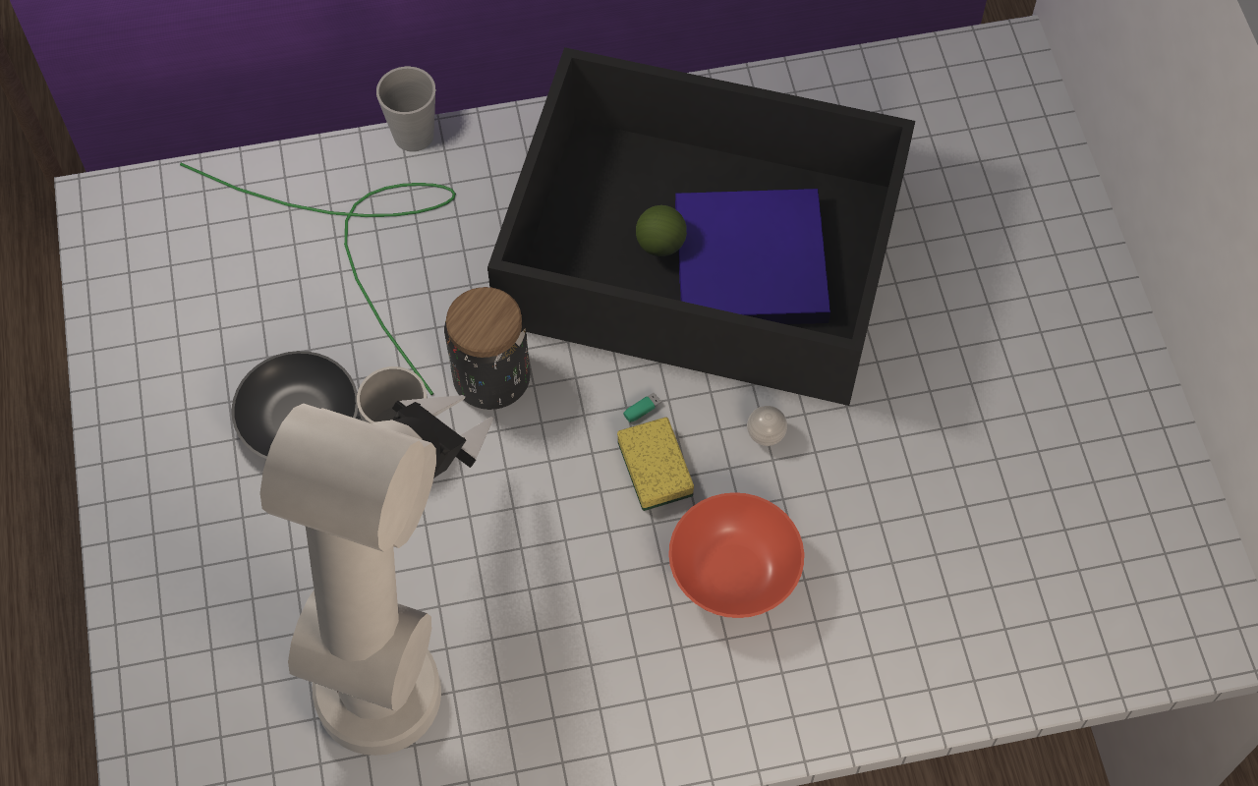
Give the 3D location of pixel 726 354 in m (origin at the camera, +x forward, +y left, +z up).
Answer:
(2.014, -0.104, 0.041)

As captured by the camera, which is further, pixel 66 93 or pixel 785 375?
pixel 66 93

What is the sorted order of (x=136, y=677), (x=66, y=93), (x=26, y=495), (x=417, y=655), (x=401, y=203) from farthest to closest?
(x=26, y=495), (x=66, y=93), (x=401, y=203), (x=136, y=677), (x=417, y=655)

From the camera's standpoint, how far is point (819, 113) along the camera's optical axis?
82.14 inches

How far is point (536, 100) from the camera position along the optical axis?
223.5cm

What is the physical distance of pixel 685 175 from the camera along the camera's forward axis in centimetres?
218.1

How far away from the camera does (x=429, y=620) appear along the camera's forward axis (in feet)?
5.82

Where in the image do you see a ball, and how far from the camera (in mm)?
(767, 425), 1986 mm

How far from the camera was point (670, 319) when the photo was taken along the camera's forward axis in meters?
1.98

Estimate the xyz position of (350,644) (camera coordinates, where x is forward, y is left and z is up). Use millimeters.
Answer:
(1691, 249, -225)

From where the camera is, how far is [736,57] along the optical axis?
253.8cm

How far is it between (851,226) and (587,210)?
0.30 meters

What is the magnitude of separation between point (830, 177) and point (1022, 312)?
0.27 m

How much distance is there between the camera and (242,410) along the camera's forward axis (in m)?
2.02

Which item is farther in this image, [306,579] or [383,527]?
[306,579]

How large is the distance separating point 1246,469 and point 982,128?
53.1 cm

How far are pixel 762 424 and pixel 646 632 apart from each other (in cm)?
25.2

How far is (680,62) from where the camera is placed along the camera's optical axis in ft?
8.28
